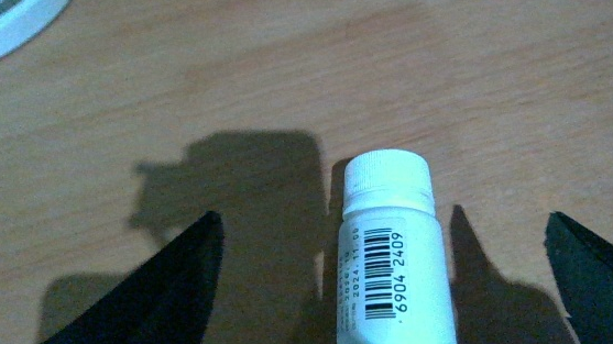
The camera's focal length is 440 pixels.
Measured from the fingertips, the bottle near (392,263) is 1.5 centimetres away.
